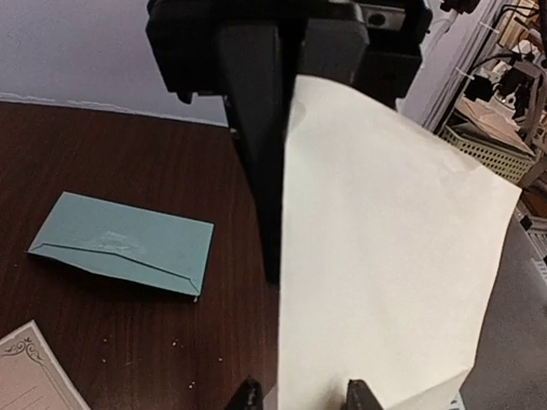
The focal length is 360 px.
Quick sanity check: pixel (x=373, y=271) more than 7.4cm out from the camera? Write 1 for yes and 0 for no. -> 1
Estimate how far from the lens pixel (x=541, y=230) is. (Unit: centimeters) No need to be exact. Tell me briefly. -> In camera coordinates, pixel (x=541, y=230) has a depth of 69cm.
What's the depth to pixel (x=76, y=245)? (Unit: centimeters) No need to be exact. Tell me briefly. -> Seen from the camera, pixel (x=76, y=245) lies at a depth of 40cm.
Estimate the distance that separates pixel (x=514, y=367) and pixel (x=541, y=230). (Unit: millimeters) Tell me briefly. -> The distance from pixel (x=514, y=367) to pixel (x=541, y=230) is 440mm.
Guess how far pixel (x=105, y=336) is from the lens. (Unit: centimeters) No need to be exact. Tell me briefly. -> The estimated depth of pixel (x=105, y=336) from the camera is 33cm.
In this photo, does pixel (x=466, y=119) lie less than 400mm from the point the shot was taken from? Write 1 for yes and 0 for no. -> 0
